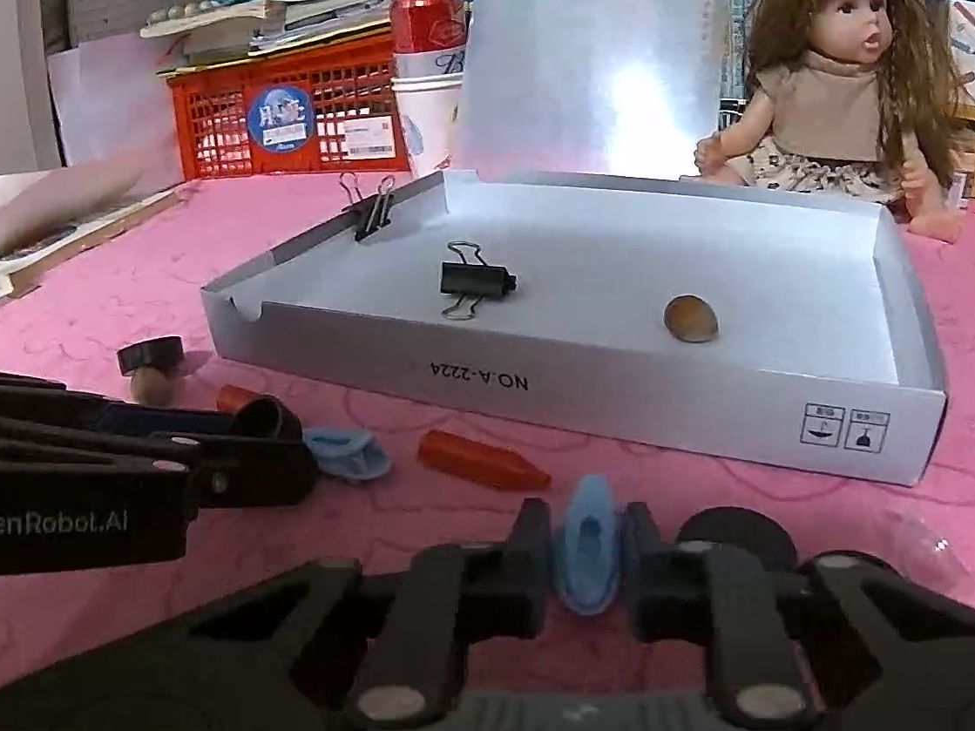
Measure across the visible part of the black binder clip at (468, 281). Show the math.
Actual size: about 3.8 cm
Edges: (441, 279), (516, 286)
Size in pixels = sqrt((516 - 441)^2 + (286 - 279)^2) = 75 px
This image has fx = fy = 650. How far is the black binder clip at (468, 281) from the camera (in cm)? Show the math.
Distance from the camera = focal length * actual size / size in pixels = 650 * 3.8 / 75 = 32.9 cm
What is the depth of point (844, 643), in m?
0.070
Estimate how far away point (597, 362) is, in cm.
20.6
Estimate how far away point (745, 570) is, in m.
0.087
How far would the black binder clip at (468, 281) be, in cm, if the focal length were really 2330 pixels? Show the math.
Distance from the camera = focal length * actual size / size in pixels = 2330 * 3.8 / 75 = 118.1 cm
